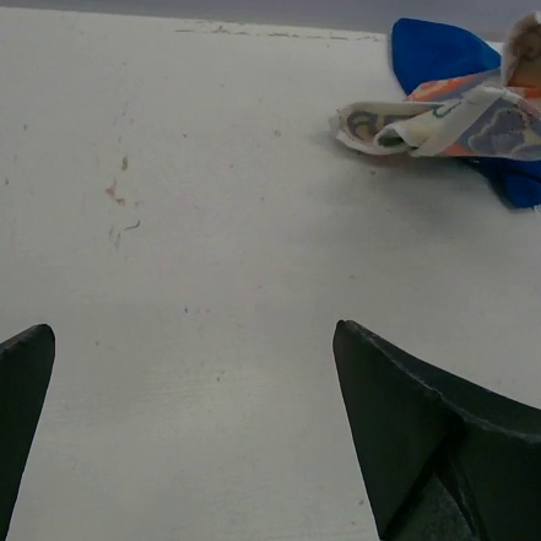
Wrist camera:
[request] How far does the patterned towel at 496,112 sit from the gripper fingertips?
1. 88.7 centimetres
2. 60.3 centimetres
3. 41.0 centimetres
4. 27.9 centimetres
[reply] 4
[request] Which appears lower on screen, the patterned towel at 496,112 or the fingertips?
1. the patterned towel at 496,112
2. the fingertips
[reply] 2
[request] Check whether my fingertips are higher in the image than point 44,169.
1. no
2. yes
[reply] 1
